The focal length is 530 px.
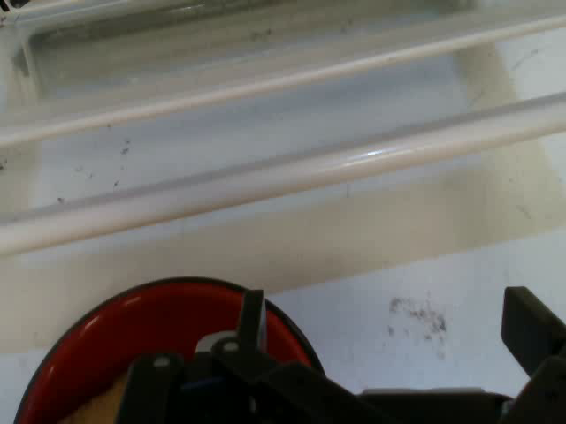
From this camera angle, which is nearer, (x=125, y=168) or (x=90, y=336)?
(x=90, y=336)

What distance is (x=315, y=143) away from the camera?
1.352 feet

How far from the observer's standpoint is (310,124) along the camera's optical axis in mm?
421

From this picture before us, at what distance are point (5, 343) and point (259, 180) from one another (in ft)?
0.744

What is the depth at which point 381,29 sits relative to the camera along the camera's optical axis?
45.5 cm

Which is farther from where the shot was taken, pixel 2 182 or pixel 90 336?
pixel 2 182

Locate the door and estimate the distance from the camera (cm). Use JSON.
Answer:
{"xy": [266, 132], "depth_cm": 42.1}

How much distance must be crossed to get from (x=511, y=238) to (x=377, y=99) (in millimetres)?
148

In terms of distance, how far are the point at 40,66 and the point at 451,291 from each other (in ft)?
1.255

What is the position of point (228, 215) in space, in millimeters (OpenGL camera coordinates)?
(-40, -3, -391)

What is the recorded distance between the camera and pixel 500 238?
0.365 metres

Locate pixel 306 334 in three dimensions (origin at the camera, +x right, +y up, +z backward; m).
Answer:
(0.015, -0.079, -0.345)

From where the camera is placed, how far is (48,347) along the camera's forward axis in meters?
0.355

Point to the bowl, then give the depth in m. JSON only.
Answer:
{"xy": [158, 322], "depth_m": 0.306}

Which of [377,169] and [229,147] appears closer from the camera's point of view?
[377,169]

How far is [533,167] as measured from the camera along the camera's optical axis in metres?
0.389

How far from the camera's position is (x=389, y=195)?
15.27 inches

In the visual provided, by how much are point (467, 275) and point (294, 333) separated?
0.440 ft

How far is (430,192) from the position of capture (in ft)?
1.268
